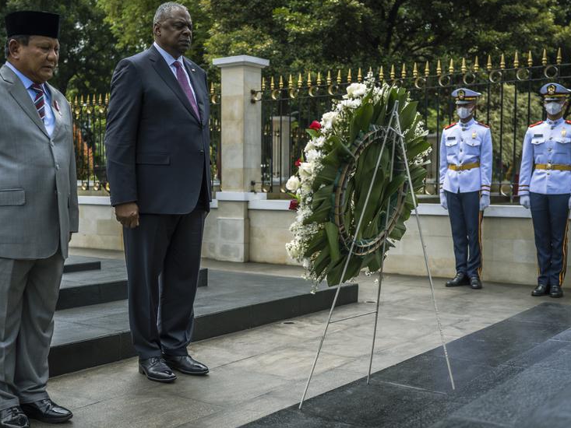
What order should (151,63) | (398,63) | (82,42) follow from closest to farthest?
(151,63) < (398,63) < (82,42)

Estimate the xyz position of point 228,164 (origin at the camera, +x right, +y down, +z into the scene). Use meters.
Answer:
(-0.84, -0.73, 10.76)

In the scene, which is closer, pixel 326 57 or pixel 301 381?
pixel 301 381

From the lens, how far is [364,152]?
3.85 m

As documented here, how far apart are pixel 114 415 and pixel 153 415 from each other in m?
0.20

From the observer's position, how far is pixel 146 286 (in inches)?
175

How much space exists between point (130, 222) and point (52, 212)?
0.70 metres

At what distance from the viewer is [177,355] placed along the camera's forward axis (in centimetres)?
462

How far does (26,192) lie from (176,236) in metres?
1.25

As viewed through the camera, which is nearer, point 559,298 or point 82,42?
point 559,298

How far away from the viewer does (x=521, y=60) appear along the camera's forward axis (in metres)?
20.6

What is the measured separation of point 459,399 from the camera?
378cm

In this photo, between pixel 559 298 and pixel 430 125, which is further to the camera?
pixel 430 125

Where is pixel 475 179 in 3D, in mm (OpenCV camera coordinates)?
(2180, -398, 8492)

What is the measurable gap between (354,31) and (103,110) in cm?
959

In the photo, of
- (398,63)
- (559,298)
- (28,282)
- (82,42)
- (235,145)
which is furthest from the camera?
(82,42)

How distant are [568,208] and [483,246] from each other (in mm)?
1314

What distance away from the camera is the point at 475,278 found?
844 centimetres

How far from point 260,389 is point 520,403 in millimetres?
2241

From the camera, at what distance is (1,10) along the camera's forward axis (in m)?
29.8

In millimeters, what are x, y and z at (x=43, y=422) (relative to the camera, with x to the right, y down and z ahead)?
(-1226, 1055, 3686)

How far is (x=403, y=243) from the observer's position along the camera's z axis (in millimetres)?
9560

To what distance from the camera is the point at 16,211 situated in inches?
139
